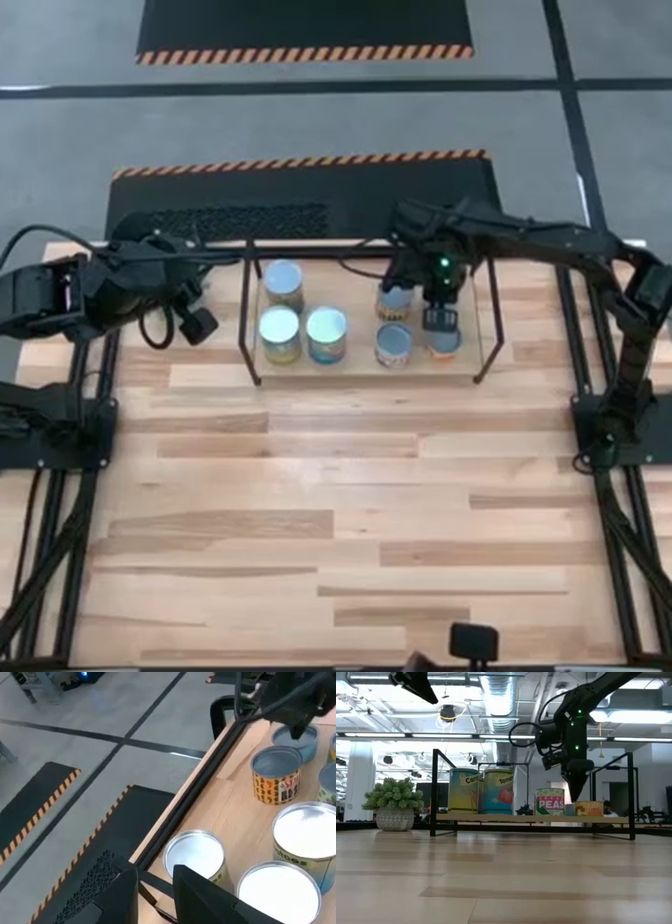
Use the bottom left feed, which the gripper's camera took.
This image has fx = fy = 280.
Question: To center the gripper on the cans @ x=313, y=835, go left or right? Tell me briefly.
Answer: Right, that's it.

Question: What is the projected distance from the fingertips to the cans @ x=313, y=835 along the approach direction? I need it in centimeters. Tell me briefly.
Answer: 16 centimeters.

